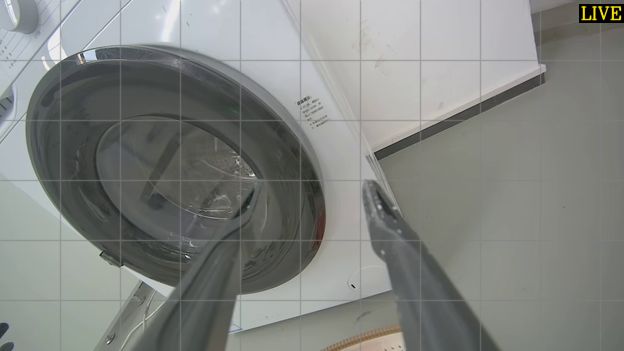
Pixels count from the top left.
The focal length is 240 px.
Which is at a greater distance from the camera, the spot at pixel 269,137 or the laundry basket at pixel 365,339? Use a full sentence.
Given the spot at pixel 269,137 and the laundry basket at pixel 365,339, the farther one from the lens is the laundry basket at pixel 365,339.
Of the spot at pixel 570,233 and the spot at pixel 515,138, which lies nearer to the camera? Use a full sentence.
Measured from the camera, the closer of the spot at pixel 570,233 and the spot at pixel 515,138 is the spot at pixel 570,233.
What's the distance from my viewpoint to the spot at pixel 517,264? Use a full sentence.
From where the picture was taken, the spot at pixel 517,264 is about 0.488 m away.
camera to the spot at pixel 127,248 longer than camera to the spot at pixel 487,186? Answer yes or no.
No.
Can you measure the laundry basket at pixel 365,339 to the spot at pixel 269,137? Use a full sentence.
The straight-line distance between the laundry basket at pixel 365,339 and the spot at pixel 269,137 is 0.375 m.
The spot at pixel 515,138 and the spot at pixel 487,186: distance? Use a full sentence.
The straight-line distance between the spot at pixel 515,138 and the spot at pixel 487,186 is 0.215 m.
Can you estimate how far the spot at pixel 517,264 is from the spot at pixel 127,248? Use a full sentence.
The distance of the spot at pixel 127,248 from the spot at pixel 517,264 is about 0.812 m.
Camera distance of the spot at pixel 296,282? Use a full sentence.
Seen from the camera, the spot at pixel 296,282 lies at a depth of 0.570 m.
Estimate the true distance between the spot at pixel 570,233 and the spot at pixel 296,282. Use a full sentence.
The estimated distance from the spot at pixel 296,282 to the spot at pixel 570,233 is 0.595 m.
